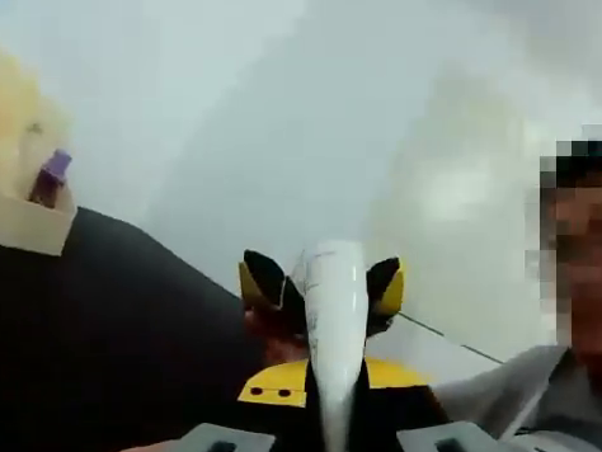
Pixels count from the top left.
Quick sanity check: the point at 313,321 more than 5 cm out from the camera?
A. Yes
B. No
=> A
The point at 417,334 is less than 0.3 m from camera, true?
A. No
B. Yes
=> A
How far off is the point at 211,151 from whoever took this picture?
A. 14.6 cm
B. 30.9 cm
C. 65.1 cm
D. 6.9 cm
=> C
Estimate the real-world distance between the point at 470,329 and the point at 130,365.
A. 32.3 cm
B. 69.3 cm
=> B
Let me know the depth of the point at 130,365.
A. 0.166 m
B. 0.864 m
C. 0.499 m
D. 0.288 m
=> A
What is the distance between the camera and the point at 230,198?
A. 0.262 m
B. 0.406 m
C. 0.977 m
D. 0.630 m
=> D
